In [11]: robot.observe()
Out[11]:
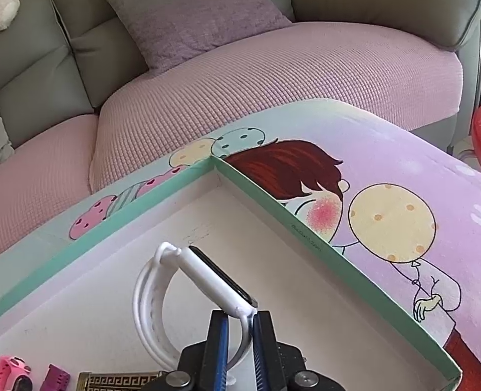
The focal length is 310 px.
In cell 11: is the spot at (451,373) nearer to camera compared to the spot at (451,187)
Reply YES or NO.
YES
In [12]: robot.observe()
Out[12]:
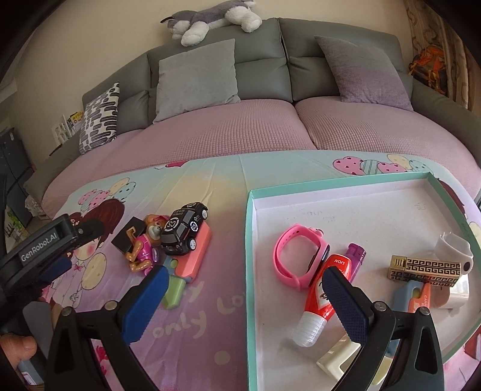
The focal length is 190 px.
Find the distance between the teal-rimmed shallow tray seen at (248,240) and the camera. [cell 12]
16.6 cm
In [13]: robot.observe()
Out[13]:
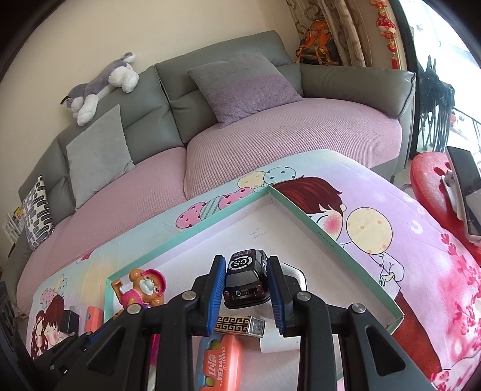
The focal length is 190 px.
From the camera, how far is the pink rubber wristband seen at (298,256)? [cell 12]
17.1 cm
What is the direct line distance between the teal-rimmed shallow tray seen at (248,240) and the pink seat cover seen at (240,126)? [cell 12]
38.6 cm
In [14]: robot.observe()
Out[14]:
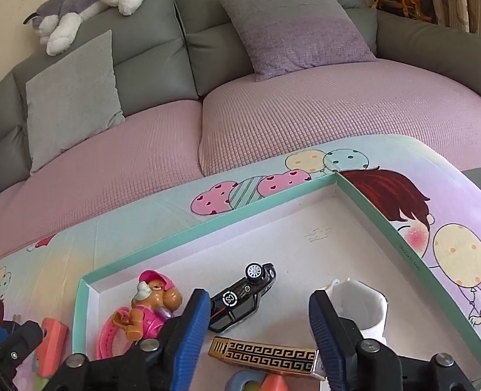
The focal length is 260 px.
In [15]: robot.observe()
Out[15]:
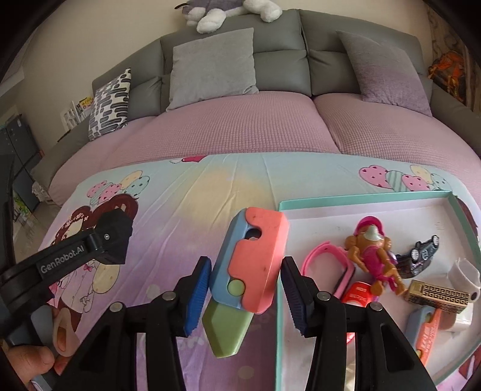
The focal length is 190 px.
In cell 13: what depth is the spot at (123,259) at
28.0 cm
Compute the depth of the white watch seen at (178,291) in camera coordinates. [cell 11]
19.2 cm
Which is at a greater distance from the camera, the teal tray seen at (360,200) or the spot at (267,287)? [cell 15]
the teal tray seen at (360,200)
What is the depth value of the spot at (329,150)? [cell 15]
34.6 cm
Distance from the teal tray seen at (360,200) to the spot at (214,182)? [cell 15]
20.6 cm
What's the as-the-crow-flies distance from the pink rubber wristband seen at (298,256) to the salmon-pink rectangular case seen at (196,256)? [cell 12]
10.2 cm
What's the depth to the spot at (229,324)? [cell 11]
11.2 cm
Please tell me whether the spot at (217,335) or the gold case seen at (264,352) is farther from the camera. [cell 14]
the spot at (217,335)
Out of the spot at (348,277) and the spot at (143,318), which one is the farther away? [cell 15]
the spot at (348,277)
